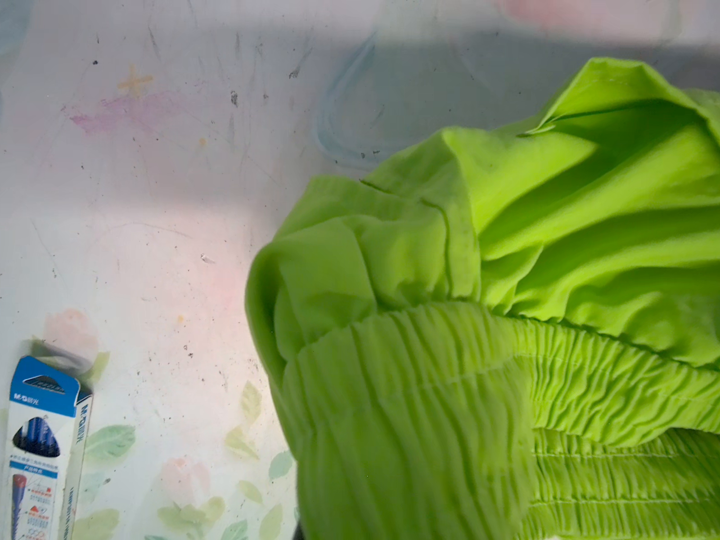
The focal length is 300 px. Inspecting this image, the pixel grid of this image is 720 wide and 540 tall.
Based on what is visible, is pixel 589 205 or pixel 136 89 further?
pixel 136 89

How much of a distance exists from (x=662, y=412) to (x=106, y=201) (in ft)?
1.115

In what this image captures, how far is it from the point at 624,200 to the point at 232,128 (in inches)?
8.77

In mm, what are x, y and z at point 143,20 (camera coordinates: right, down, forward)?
(-139, -148, 195)

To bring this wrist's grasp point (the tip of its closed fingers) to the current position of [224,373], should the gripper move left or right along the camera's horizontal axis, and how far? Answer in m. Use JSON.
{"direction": "left", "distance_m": 0.093}

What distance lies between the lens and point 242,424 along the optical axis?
0.219 meters

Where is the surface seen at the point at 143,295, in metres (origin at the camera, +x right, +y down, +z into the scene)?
(-0.157, 0.018, 0.207)

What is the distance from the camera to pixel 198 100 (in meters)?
0.201

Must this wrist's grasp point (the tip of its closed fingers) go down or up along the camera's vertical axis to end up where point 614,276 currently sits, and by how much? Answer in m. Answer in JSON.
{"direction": "up", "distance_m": 0.054}

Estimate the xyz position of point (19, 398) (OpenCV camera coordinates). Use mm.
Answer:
(-240, 84, 187)

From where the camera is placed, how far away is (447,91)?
21.3cm

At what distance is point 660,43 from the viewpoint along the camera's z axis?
22.2 centimetres

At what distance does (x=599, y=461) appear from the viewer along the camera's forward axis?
0.156 m

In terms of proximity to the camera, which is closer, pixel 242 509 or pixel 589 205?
pixel 589 205

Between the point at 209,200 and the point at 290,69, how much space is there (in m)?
0.096

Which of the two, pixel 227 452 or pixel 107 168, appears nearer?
pixel 107 168

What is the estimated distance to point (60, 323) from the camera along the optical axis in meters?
0.203

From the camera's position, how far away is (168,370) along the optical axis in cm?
21.2

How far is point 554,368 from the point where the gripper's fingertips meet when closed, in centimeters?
11.8

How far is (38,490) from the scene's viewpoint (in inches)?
7.58

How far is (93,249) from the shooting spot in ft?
0.662

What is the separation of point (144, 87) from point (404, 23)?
173mm

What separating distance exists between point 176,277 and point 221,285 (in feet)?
0.107

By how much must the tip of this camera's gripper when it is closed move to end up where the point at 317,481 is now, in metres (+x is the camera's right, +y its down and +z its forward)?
(-0.004, 0.000, -0.005)

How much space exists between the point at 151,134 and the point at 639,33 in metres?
0.321
